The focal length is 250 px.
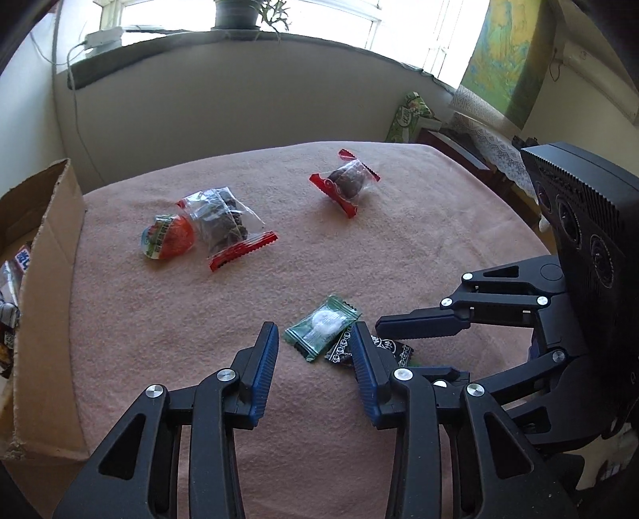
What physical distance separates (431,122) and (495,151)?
0.42m

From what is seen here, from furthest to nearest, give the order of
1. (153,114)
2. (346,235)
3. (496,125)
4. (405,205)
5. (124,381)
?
(496,125)
(153,114)
(405,205)
(346,235)
(124,381)

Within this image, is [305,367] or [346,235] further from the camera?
[346,235]

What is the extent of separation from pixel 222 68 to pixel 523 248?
0.75m

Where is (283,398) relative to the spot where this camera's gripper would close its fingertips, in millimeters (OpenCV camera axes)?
(-16, 36, -14)

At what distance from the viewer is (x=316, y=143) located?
12.86 inches

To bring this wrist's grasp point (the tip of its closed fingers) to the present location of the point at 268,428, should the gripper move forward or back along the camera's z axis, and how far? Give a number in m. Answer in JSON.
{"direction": "back", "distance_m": 0.026}

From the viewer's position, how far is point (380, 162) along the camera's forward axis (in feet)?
1.06

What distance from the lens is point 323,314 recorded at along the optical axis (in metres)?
0.15

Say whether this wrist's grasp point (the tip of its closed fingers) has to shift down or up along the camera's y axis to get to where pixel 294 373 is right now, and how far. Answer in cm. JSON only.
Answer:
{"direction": "down", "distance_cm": 2.6}

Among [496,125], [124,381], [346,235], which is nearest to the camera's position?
[124,381]

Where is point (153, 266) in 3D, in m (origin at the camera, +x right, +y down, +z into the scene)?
(-0.119, 0.001, 0.153)

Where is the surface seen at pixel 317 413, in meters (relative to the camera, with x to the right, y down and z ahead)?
(0.001, 0.080, 0.115)

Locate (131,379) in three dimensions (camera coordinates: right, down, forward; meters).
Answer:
(-0.106, 0.067, 0.101)

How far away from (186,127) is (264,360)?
0.67m

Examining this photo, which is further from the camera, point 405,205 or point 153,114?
point 153,114

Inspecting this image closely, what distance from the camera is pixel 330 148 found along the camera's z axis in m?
0.32

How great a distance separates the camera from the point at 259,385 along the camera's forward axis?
77 millimetres

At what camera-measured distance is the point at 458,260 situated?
0.708ft

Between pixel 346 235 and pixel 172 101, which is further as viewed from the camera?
pixel 172 101

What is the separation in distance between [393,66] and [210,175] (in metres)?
0.86

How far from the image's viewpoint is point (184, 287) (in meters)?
0.15

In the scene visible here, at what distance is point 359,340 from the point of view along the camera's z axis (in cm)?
10.3

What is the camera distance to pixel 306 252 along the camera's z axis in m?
0.19

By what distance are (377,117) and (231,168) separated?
815mm

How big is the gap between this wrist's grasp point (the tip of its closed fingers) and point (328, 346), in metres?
0.02

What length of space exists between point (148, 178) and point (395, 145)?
0.40m
